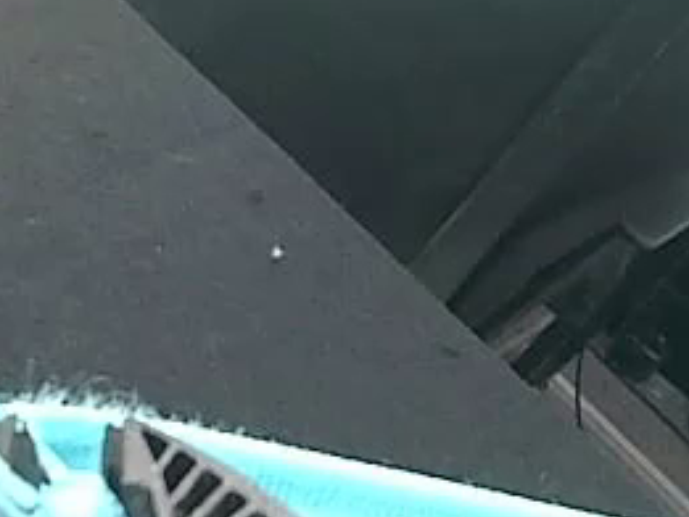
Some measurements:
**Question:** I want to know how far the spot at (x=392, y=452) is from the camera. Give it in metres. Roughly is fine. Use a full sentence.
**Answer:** As far as I can tell, the spot at (x=392, y=452) is 0.46 m from the camera.

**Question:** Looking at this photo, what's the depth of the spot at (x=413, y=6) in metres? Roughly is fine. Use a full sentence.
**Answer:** The distance from the camera to the spot at (x=413, y=6) is 0.82 m.

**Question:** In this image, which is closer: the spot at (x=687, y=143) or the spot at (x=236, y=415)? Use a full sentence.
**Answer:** Weighing the spot at (x=687, y=143) against the spot at (x=236, y=415) for camera distance, the nearer is the spot at (x=236, y=415).

